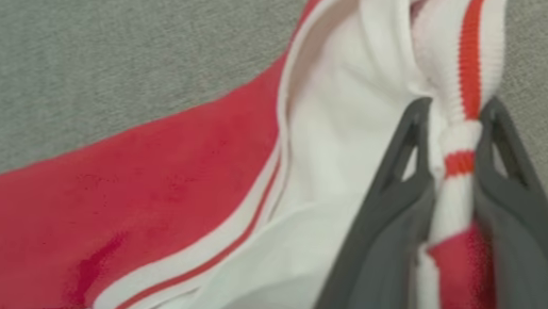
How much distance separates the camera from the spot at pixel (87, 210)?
The depth is 0.208 meters.
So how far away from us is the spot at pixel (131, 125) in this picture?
It's about 0.216 meters away.
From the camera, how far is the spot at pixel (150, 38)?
It's 0.227 meters away.
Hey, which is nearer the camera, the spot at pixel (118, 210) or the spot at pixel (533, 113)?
The spot at pixel (533, 113) is nearer the lens.
